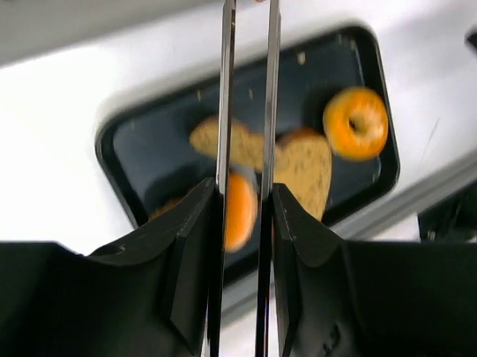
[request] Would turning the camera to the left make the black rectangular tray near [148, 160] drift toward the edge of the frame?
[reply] no
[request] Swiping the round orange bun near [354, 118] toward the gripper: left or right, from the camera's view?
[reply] left
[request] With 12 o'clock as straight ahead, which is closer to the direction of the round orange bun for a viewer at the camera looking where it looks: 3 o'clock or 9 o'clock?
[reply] 3 o'clock
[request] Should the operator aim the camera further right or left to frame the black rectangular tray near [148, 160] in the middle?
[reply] left
